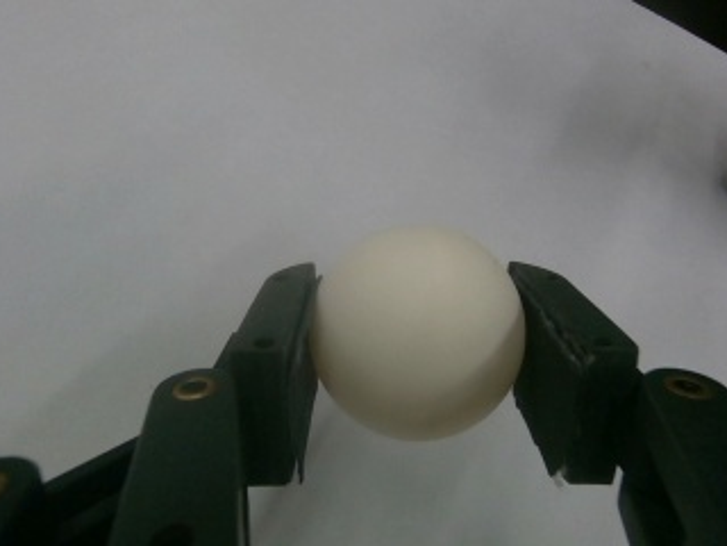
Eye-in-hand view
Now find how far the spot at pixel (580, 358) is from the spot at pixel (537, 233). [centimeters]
It comes to 15 centimeters.

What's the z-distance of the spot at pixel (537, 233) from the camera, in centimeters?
Around 20 centimeters.

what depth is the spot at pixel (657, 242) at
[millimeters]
Maybe 223 millimeters.

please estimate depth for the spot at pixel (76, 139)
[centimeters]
17 centimeters or so.

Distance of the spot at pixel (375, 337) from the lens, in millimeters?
72 millimeters or so.

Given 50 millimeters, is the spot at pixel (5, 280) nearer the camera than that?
No.

